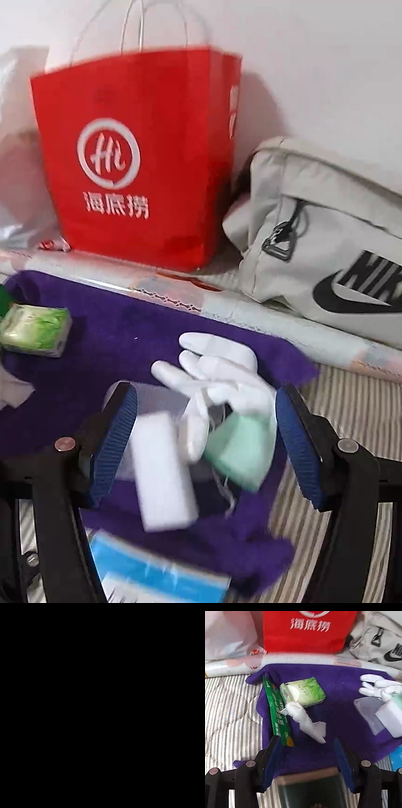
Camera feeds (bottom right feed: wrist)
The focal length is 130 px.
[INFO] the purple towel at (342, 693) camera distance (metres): 0.29
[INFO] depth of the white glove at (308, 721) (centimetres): 20
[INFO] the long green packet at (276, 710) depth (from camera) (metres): 0.20
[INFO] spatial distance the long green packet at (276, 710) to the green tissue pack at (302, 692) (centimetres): 6
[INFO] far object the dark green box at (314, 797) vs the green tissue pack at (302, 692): green tissue pack
